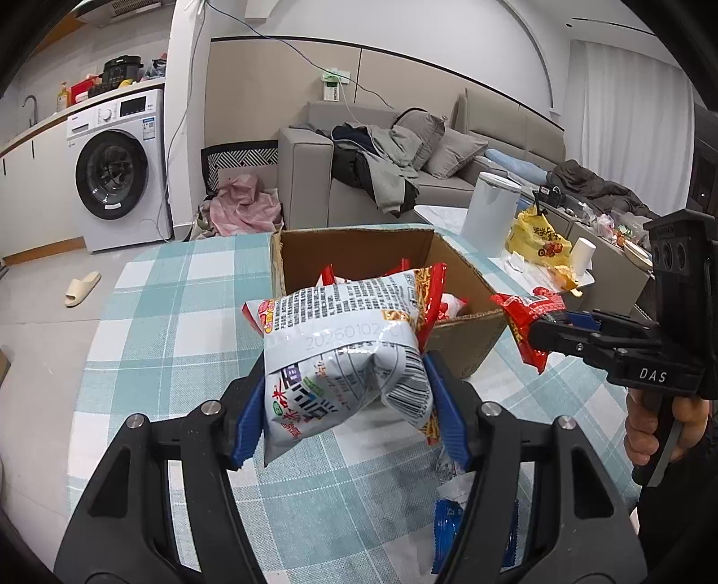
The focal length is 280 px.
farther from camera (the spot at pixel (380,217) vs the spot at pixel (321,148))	The spot at pixel (380,217)
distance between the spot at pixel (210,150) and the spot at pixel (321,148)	0.903 m
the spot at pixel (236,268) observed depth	0.416 m
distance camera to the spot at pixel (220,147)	1.532 m
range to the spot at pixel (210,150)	1.515 m
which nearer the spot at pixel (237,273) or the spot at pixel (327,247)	The spot at pixel (327,247)
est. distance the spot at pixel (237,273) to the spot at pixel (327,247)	0.173 m
